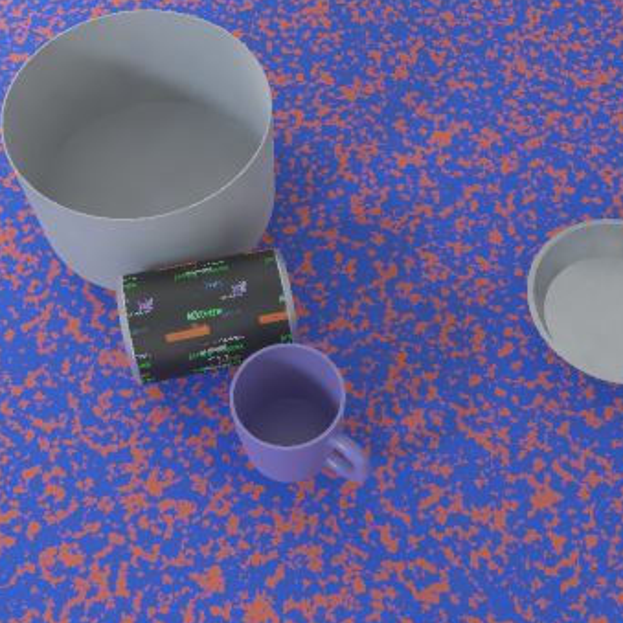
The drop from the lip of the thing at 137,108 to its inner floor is 9.7 cm.
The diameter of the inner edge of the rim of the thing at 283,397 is 6.6 cm.
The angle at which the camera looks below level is 62 degrees.
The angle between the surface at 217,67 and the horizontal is 89 degrees.
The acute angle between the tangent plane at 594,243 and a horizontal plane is 63 degrees.
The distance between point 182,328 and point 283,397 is 9.1 cm.
